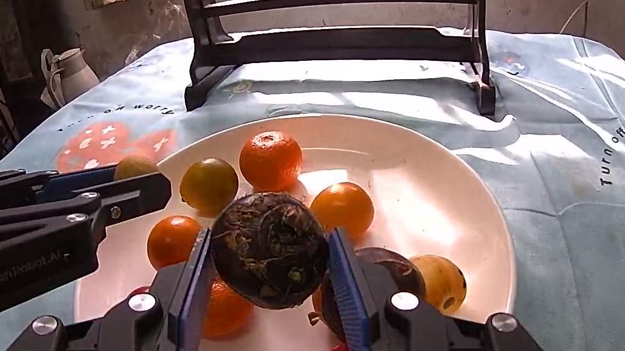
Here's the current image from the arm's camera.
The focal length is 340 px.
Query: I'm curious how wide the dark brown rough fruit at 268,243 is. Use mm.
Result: 43mm.
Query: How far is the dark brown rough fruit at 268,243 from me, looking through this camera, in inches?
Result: 4.4in.
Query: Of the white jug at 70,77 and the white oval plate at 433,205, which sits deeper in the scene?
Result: The white jug.
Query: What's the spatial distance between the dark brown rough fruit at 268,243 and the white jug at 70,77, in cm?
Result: 101.0cm.
